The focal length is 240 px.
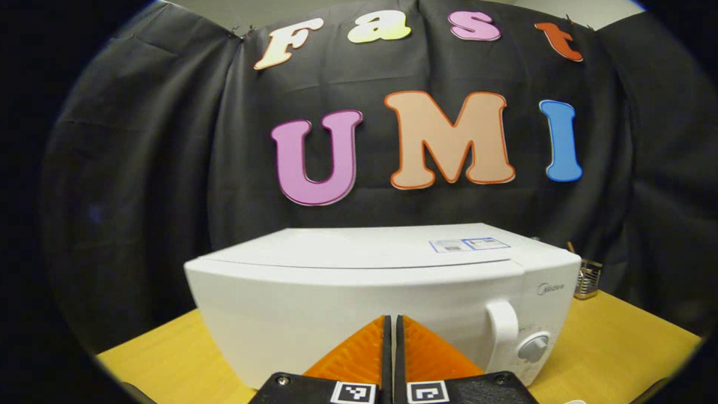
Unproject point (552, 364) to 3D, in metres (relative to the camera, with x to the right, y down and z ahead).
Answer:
(0.290, 0.291, 0.193)

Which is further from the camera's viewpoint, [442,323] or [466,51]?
[466,51]

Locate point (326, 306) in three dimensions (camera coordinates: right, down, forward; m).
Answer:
(-0.026, 0.086, 0.160)

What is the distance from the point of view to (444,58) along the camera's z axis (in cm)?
57.7

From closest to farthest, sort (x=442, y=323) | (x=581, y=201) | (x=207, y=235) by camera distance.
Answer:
1. (x=442, y=323)
2. (x=581, y=201)
3. (x=207, y=235)

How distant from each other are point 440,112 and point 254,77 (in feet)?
2.40

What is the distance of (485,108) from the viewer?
54.0 cm

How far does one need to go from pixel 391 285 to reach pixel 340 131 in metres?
0.58

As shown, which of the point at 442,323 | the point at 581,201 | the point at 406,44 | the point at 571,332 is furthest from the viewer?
the point at 406,44

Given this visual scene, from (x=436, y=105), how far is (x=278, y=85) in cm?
55.4

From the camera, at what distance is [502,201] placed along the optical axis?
553 millimetres

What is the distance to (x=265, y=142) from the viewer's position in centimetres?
73.5

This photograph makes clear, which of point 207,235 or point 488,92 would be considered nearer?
point 488,92

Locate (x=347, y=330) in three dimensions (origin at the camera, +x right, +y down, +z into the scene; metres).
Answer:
(-0.012, 0.111, 0.159)

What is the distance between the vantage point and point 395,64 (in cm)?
61.2

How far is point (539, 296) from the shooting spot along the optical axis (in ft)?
0.46

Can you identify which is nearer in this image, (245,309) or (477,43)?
(245,309)

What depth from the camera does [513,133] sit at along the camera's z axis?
53.1 centimetres

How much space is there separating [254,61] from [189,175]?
0.59 m

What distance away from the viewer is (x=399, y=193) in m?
0.61

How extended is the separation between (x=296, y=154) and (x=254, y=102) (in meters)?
0.33

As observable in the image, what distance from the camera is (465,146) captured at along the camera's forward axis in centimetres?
55.8

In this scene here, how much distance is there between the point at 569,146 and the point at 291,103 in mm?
884
